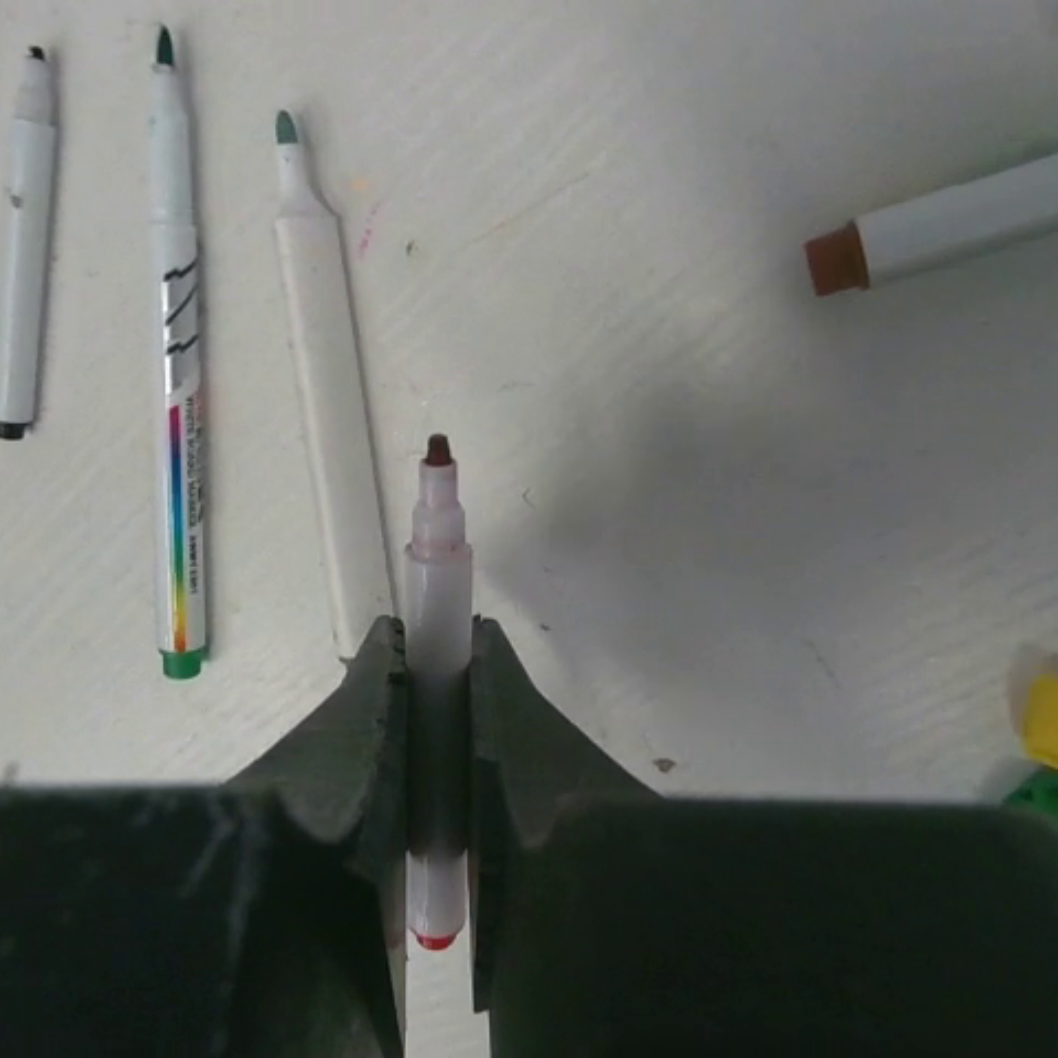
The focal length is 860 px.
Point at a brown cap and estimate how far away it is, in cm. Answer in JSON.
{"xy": [836, 254], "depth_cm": 12.8}
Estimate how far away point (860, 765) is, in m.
0.15
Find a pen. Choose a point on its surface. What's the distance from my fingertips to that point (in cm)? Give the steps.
Where the fingertips would meet: at (442, 637), depth ≈ 14.9 cm
Pen: at (34, 131), depth ≈ 18.0 cm
Ahead = object depth - fingertip depth = 18.0 - 14.9 = 3.1 cm
Right of the fingertips ≈ -8.7 cm
Down from the fingertips ≈ -10.3 cm
Total distance = √(ahead² + right² + down²) = √(3.1² + (-8.7)² + (-10.3)²) = 13.8 cm
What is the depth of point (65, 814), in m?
0.03
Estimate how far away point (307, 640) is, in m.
0.19
